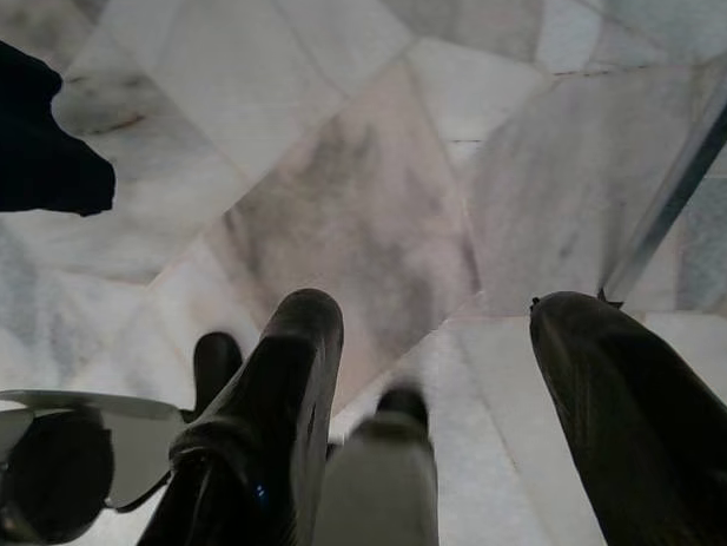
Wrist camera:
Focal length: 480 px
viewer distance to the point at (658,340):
3 inches.
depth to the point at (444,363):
25 inches.
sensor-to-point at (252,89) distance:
27 inches.
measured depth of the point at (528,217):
24 inches.
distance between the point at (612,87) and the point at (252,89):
19 inches.
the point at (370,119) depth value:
26 inches.
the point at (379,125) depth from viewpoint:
26 inches.
